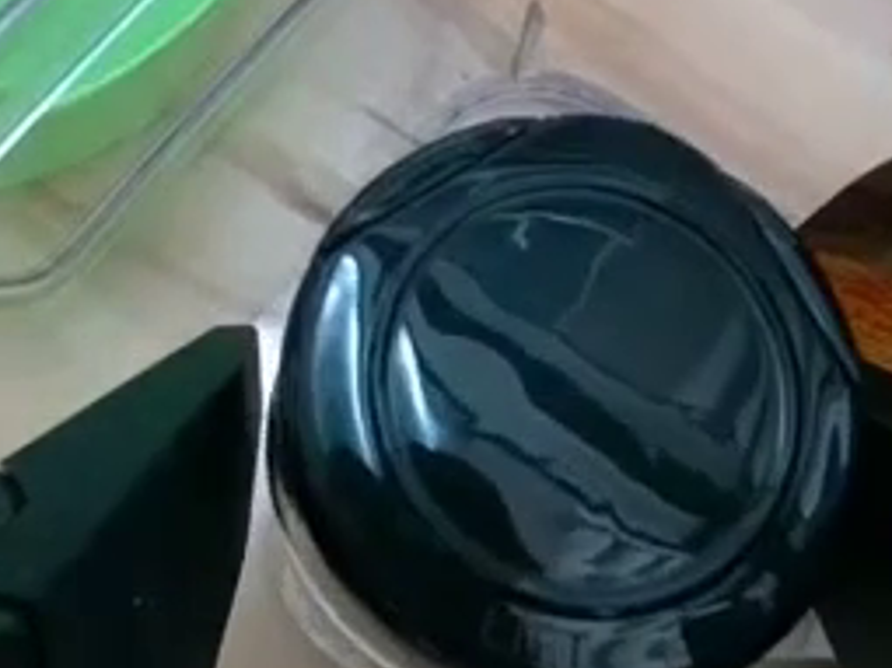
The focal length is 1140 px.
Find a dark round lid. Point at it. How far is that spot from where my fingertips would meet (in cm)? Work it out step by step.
Where the fingertips would meet: pixel (524, 377), depth ~ 10.9 cm
Dark round lid: pixel (564, 424), depth ~ 8.0 cm
Forward = object depth - fingertip depth = 8.0 - 10.9 = -2.9 cm
Right of the fingertips ~ 0.0 cm
Down from the fingertips ~ -0.2 cm
Total distance = sqrt(forward**2 + right**2 + down**2) = sqrt((-2.9)**2 + 0.0**2 + (-0.2)**2) = 2.9 cm
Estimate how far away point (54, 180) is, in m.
0.199
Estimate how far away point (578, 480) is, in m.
0.079
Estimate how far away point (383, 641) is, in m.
0.083
